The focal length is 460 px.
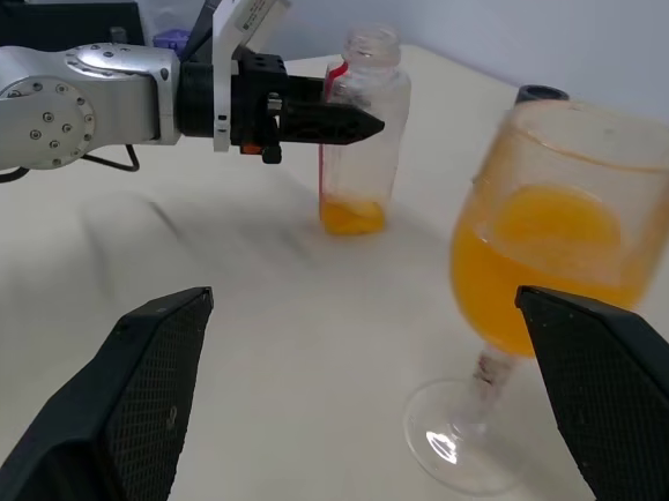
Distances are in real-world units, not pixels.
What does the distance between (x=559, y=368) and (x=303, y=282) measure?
25.4 centimetres

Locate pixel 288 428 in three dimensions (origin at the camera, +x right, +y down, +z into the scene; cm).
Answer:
(-2.5, 9.6, 24.3)

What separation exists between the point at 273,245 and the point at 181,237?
75 millimetres

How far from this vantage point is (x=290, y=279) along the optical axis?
0.336 m

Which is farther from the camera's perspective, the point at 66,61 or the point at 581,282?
the point at 66,61

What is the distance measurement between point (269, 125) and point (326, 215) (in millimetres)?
97

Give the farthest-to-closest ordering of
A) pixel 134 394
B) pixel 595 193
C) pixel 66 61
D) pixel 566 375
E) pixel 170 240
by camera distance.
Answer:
1. pixel 170 240
2. pixel 66 61
3. pixel 595 193
4. pixel 566 375
5. pixel 134 394

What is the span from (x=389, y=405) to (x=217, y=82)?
22.3 cm

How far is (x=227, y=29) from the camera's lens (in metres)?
0.269

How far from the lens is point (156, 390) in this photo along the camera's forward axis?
0.070m

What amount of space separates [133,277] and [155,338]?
281 millimetres

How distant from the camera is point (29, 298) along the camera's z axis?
30.3 centimetres

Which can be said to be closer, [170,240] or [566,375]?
[566,375]

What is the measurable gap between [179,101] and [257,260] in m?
0.126

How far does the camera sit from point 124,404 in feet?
0.200

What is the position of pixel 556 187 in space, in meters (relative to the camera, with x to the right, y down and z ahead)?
(0.071, -0.020, 0.149)

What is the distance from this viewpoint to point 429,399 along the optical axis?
26.3cm

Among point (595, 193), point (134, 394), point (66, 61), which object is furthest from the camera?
point (66, 61)

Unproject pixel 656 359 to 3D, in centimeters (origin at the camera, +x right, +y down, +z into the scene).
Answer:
(4.8, 1.6, 6.8)

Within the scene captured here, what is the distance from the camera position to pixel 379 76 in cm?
30.7

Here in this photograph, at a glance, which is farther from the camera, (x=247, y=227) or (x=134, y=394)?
(x=247, y=227)

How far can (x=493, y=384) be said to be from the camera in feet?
0.692

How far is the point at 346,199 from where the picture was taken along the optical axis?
36.6 cm
